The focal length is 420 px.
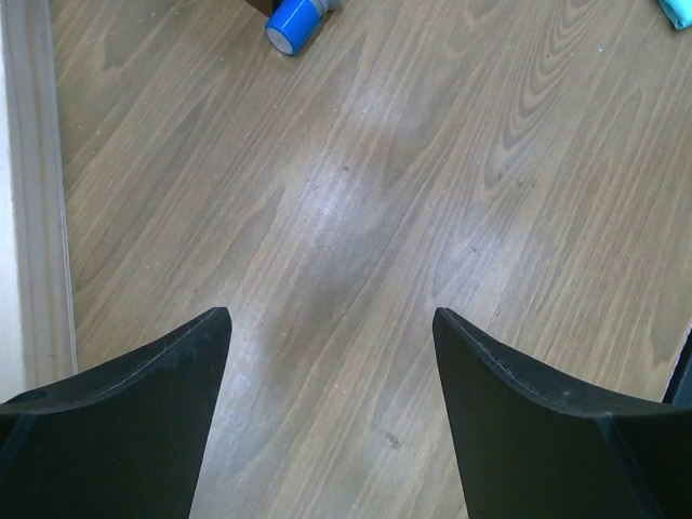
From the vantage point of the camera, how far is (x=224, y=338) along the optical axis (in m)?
0.143

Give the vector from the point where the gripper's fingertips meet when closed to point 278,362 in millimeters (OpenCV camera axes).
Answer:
(-41, 47, 134)

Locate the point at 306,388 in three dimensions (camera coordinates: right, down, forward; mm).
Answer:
(-28, 83, 283)

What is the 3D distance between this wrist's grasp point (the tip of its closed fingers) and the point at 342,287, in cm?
14.5

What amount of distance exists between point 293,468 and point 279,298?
0.366ft

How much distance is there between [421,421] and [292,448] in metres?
0.088

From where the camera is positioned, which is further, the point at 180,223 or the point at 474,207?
the point at 474,207

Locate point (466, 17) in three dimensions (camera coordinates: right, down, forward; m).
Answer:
(0.093, -0.194, 0.330)

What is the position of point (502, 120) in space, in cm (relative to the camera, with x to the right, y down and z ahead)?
(11.7, -11.0, 32.2)

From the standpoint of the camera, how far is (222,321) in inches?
5.59

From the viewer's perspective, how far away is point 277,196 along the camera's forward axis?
0.298 m

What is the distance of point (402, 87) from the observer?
1.042 feet

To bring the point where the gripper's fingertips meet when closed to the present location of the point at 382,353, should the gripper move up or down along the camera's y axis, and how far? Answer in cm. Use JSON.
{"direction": "down", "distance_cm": 4.2}

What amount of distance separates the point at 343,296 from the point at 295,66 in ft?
0.569

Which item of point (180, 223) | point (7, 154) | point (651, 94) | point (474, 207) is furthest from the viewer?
point (651, 94)

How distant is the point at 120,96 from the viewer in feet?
0.974

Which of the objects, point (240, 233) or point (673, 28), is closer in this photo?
point (240, 233)

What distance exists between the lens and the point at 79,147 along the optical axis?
0.950 feet

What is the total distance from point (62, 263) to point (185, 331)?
20.7 centimetres

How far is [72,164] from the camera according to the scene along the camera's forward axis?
28.8cm

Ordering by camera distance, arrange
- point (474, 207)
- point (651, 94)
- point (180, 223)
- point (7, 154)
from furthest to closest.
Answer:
point (651, 94)
point (474, 207)
point (180, 223)
point (7, 154)

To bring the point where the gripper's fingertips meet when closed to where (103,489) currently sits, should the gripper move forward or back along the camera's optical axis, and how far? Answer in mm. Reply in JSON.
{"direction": "back", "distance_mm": 75}

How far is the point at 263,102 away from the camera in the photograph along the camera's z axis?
12.05 inches

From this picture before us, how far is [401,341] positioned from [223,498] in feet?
0.506

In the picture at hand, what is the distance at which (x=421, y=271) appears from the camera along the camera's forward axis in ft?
0.986

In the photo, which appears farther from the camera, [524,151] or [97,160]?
[524,151]

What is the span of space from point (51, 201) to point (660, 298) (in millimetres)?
432
